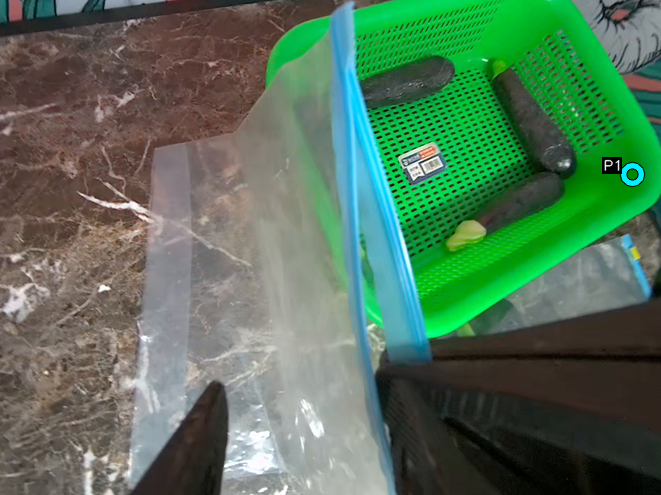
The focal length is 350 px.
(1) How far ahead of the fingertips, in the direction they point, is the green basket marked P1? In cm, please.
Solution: 27.8
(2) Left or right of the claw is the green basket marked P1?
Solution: right
